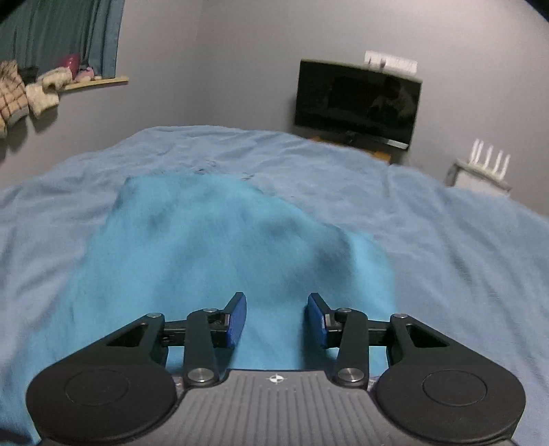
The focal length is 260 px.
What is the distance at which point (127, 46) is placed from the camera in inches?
49.80

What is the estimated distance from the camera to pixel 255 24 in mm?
1474

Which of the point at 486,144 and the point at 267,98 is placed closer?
the point at 486,144

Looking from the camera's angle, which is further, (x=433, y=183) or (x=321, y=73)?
(x=321, y=73)

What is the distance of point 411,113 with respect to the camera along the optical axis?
1.32 m

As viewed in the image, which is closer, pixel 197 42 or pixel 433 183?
pixel 433 183

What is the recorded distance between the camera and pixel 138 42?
4.305 ft

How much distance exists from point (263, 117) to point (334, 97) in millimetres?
602

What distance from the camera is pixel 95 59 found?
113.0 cm

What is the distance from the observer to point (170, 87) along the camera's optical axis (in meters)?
1.77

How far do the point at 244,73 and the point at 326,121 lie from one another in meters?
0.79

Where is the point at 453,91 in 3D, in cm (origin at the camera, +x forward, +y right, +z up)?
(119.0, 116.2, 96.7)

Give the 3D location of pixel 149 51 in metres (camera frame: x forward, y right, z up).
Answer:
(1.436, -1.016, 1.470)

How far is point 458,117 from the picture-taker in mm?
1254

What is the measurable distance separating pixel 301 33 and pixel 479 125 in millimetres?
1406

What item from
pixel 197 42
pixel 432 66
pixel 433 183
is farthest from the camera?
pixel 197 42

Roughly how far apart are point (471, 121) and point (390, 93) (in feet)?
2.00

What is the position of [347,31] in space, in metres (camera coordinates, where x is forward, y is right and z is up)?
(1.284, 0.478, 1.415)

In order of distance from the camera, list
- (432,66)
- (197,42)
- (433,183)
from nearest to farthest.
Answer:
1. (433,183)
2. (432,66)
3. (197,42)

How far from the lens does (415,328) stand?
77mm

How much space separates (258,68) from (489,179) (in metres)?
1.83

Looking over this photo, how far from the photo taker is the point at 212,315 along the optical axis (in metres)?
0.10

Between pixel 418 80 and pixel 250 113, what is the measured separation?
127.1 centimetres
